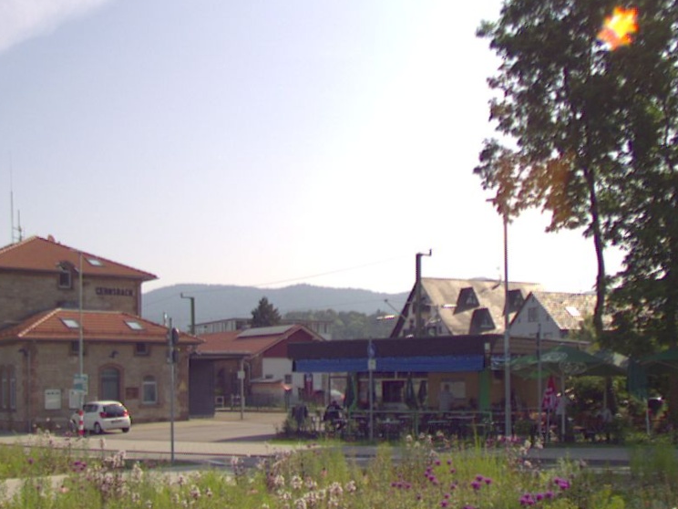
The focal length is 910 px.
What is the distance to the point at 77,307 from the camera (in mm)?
49813

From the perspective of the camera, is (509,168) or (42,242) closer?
(509,168)

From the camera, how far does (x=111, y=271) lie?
173ft

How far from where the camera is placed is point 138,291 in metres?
53.8

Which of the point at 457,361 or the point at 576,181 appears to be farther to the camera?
the point at 576,181

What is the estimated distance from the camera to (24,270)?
48695 mm

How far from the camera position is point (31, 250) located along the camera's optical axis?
52.5 metres

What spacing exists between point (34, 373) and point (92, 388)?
3.14m

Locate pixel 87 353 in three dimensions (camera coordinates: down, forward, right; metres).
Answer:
(4.85, 44.82, -12.78)

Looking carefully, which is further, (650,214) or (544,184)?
(544,184)

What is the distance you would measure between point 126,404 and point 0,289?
9.72 metres

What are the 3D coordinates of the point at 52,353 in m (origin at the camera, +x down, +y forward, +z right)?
(4.74, 43.71, -14.22)

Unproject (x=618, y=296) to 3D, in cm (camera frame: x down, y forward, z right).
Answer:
(129, 2815, 827)

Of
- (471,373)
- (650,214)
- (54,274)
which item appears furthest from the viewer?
(54,274)

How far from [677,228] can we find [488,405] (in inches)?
370

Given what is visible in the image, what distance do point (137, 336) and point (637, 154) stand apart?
88.6 feet

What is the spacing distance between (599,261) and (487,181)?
15.9ft

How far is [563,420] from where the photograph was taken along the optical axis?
95.7ft

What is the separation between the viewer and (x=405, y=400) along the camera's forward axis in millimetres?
31910

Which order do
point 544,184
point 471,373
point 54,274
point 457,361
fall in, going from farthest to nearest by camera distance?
point 54,274 → point 544,184 → point 471,373 → point 457,361

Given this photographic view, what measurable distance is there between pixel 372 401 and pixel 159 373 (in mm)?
17942

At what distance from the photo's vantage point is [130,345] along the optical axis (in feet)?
152

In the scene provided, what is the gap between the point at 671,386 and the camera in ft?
104
